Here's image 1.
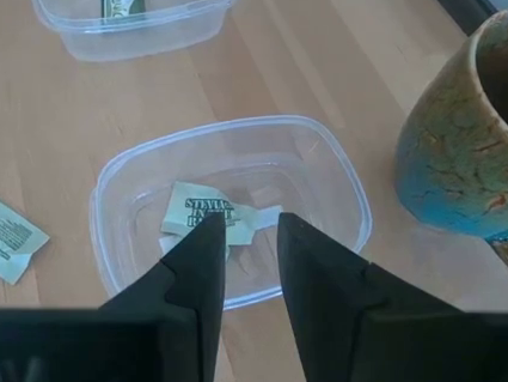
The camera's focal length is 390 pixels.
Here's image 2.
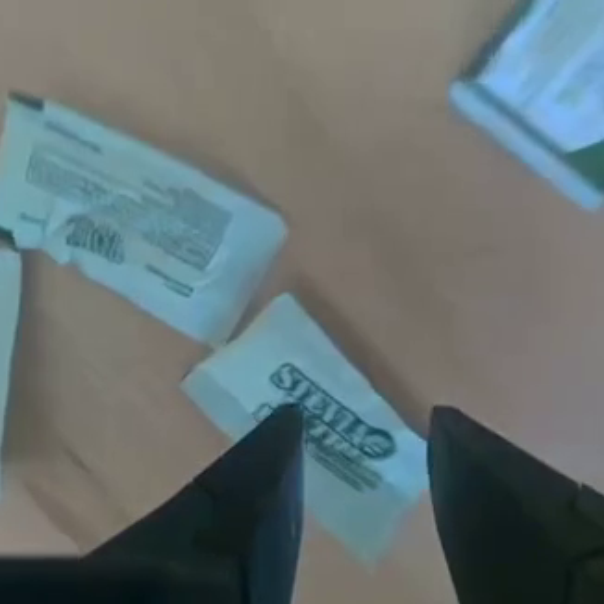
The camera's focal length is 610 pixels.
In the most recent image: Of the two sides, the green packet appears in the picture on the right.
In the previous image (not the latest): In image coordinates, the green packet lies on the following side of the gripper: left.
